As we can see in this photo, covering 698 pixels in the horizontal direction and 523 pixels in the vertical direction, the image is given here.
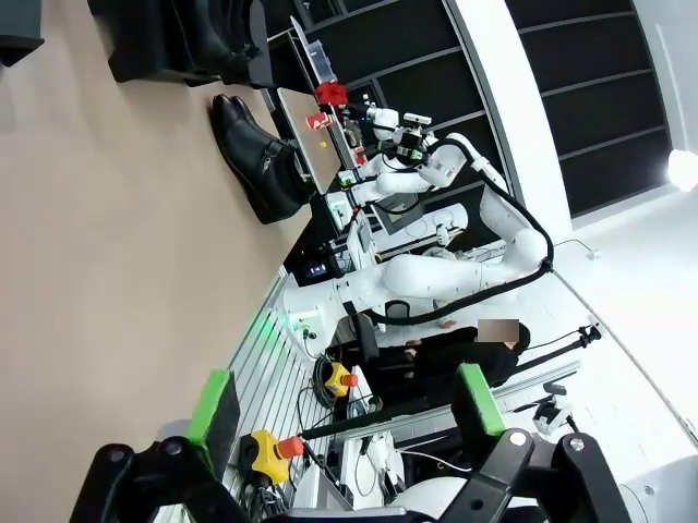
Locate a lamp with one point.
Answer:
(686, 168)

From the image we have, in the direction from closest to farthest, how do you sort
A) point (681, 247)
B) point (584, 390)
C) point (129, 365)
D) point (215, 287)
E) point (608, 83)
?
1. point (129, 365)
2. point (215, 287)
3. point (584, 390)
4. point (681, 247)
5. point (608, 83)

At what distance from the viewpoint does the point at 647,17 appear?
2.920 meters

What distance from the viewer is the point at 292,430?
867 mm

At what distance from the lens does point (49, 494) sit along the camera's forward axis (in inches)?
7.17

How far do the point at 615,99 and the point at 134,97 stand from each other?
4916mm

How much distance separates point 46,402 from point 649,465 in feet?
9.289

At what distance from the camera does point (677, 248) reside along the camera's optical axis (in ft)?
10.059

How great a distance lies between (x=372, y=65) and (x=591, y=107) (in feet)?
8.442

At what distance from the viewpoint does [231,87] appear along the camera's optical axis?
830 millimetres

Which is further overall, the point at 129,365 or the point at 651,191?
the point at 651,191

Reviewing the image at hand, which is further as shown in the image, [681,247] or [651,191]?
[651,191]

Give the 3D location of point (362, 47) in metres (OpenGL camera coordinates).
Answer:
(0.159, 2.475, -3.974)

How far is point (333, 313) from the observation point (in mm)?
1034

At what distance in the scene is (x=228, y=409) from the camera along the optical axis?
12.5 centimetres

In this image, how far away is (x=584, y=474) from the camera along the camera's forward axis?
0.256ft

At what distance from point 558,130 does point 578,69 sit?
0.775 metres

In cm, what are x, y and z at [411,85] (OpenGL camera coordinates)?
(71.4, 205.7, -411.0)
